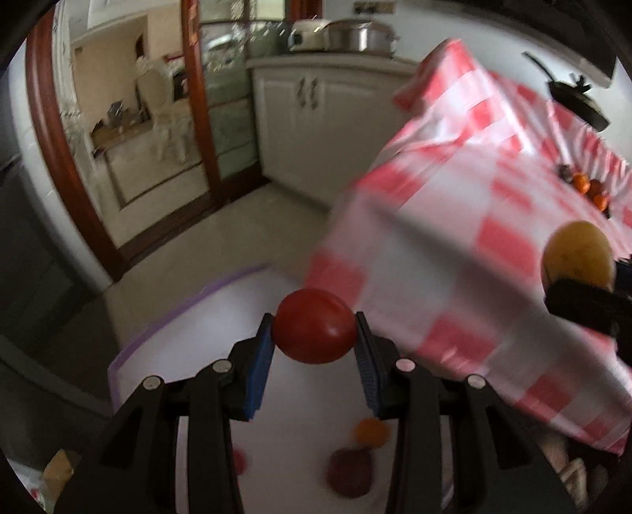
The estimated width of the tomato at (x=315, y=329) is 4.0 cm.
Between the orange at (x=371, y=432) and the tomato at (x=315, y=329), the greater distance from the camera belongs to the orange.
